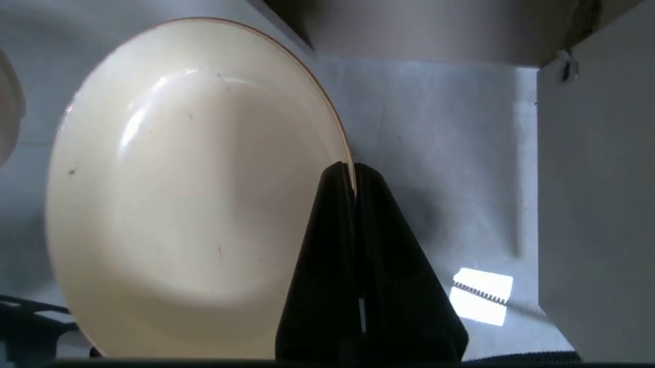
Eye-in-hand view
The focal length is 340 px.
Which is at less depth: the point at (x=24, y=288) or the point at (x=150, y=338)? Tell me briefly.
The point at (x=150, y=338) is in front.
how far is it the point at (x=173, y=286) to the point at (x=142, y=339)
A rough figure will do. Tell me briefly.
It comes to 3 centimetres.
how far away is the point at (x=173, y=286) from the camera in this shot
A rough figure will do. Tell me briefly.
The point at (x=173, y=286) sits about 17 centimetres away.
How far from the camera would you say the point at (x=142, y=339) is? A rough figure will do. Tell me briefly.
Approximately 16 centimetres.
